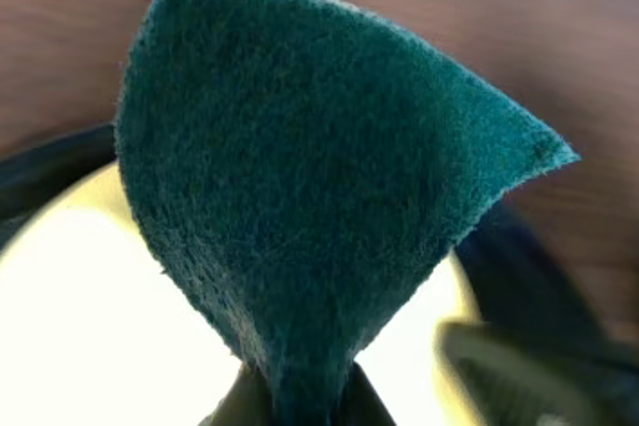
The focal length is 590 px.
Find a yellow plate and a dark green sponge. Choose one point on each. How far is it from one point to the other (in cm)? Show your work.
Yellow plate: pixel (87, 372), depth: about 19.3 cm
Dark green sponge: pixel (324, 150), depth: about 8.3 cm
Offset in the image plane: about 10.0 cm
Depth offset = 19.3 - 8.3 = 11.0 cm
Straight-line distance = sqrt(offset in the image plane^2 + depth offset^2) = sqrt(10.0^2 + 11.0^2) = 14.9 cm
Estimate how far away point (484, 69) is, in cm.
28.3
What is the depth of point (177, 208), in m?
0.086
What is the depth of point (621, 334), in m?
0.289
